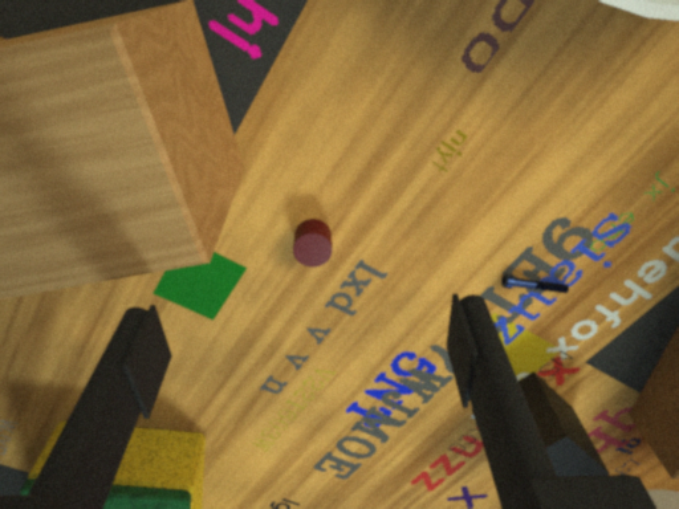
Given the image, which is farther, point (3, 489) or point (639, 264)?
point (3, 489)

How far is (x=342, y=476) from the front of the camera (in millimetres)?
277

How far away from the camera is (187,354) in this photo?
224 mm

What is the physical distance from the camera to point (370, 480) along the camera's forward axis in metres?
0.280

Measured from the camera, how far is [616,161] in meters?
0.180

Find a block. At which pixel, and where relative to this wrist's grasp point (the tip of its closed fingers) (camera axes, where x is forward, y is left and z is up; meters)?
(112,151), offset (-0.018, 0.041, 0.041)

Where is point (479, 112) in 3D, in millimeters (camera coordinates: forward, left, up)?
(169, -49, 50)

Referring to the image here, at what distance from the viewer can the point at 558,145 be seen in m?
0.176

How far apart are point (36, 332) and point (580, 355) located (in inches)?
9.97

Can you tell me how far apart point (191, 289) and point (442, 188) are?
11.2cm

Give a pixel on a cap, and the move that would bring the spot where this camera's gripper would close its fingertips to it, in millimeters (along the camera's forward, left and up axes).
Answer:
(312, 243), offset (58, 2, 22)

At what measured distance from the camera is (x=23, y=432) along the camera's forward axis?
0.818 ft

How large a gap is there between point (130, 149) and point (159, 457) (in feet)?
0.604

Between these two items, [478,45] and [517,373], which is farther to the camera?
[517,373]

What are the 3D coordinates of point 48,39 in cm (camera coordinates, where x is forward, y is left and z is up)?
(9.3, 5.7, 4.2)

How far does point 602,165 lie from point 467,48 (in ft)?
0.231

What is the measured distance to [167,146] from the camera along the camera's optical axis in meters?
0.107

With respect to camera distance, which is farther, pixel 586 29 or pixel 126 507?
pixel 126 507

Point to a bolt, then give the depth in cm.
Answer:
(532,284), 20.3 cm

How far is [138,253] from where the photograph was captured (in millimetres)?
118
